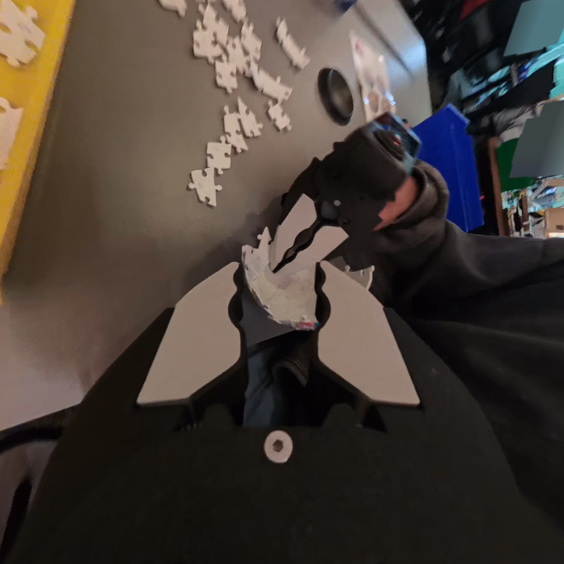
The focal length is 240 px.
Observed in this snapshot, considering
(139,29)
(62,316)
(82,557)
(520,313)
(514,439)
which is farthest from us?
(520,313)

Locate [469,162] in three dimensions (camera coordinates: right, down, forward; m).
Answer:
(0.518, -0.329, 0.653)

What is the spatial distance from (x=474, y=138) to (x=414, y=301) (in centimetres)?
217.0

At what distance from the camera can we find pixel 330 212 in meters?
0.250

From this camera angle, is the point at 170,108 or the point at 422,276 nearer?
the point at 170,108

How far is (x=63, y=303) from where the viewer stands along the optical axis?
6.43 inches

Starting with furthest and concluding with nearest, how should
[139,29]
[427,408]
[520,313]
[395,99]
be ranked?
[395,99] > [520,313] > [139,29] > [427,408]

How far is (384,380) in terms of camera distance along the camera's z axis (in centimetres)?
6.6

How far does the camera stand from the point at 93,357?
17.1 centimetres

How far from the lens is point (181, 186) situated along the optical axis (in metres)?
0.222

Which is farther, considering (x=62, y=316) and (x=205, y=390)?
(x=62, y=316)

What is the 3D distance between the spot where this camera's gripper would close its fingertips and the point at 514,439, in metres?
0.306

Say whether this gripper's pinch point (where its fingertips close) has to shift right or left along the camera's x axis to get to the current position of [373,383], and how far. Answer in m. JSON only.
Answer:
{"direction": "right", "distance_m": 0.027}

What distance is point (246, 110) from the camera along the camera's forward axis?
0.276 metres

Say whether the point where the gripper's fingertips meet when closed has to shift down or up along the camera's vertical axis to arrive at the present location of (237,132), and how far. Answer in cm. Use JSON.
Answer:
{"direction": "up", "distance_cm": 16.0}

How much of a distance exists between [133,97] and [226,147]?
87mm

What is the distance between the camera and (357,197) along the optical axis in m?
0.220

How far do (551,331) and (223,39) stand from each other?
19.94 inches

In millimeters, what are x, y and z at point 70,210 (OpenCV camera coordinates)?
(-151, -51, 169)

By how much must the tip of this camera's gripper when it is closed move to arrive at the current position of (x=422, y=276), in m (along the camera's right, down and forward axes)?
(0.244, 0.000, 0.266)

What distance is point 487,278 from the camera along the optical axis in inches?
14.59

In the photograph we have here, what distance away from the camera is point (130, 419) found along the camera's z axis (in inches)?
2.25

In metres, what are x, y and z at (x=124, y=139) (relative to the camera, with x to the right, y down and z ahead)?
(-0.129, -0.117, 0.195)

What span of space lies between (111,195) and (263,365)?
0.994ft

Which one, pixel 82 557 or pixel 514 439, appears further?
pixel 514 439

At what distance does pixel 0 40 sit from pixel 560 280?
0.601m

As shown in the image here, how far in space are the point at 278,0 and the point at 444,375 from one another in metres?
0.493
